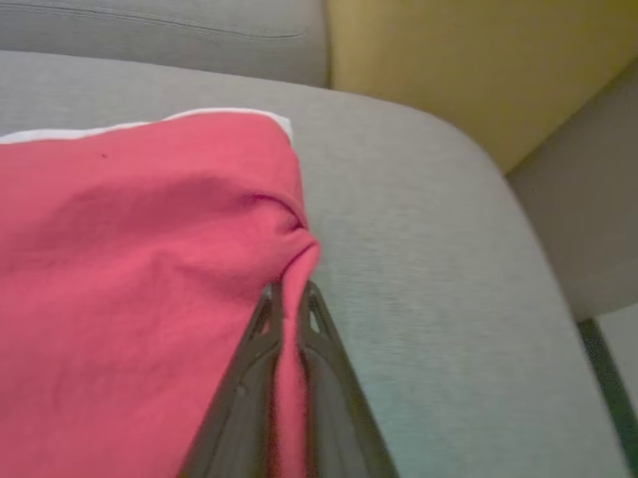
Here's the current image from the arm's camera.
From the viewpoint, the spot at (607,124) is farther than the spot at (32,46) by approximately 12.5 centimetres.
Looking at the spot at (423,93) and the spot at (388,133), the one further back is the spot at (423,93).
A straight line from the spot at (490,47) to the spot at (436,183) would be 17.3 centimetres long.
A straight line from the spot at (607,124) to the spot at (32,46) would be 65.5 centimetres long.
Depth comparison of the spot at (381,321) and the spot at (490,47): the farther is the spot at (490,47).
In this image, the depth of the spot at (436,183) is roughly 28.0 centimetres.
